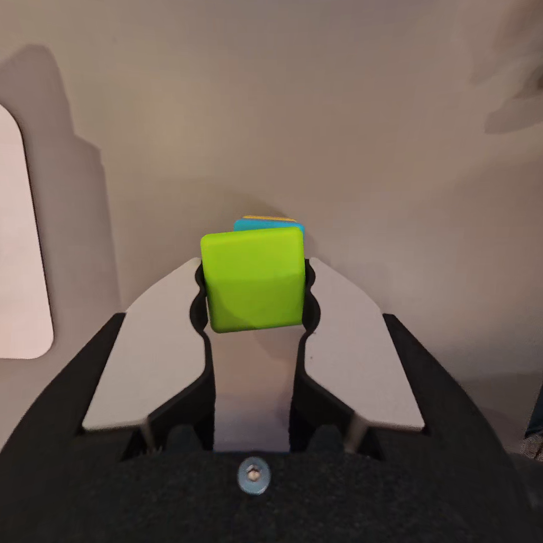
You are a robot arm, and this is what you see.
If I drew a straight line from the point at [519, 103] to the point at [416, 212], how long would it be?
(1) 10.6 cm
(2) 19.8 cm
1
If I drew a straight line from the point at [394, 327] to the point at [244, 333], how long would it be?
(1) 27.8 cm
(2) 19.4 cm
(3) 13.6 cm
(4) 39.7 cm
2
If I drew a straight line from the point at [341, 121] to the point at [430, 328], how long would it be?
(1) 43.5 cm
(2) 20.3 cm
2
